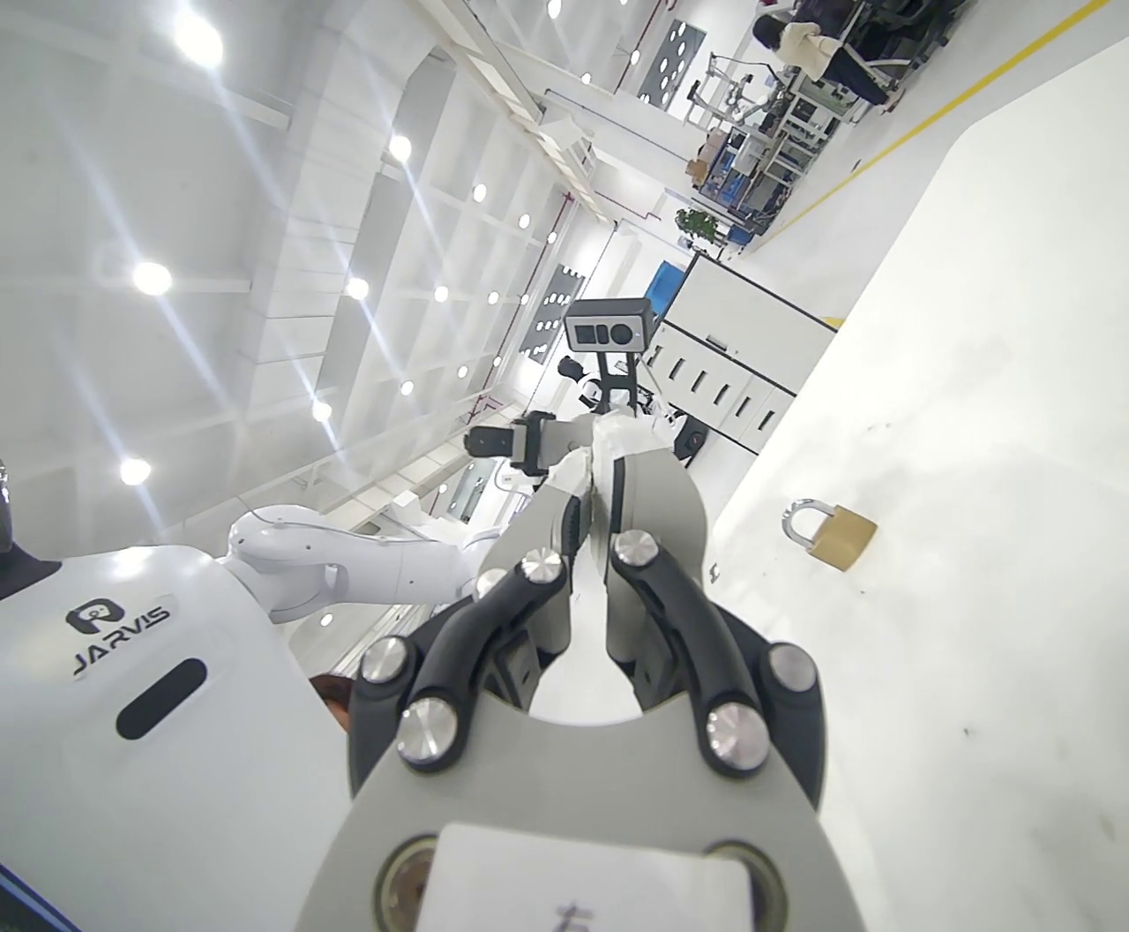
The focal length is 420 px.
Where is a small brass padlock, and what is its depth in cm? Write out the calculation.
Location: (844, 532)
Opposite edges: (812, 556), (838, 506)
Apparent span = √((838 - 812)² + (556 - 506)²) = 56 px
True span ≈ 4.4 cm
Depth = focal length × true span / apparent span = 420 × 4.4 / 56 = 33.0 cm
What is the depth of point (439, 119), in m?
3.71
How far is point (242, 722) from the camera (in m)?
0.32
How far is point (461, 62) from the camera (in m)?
3.52
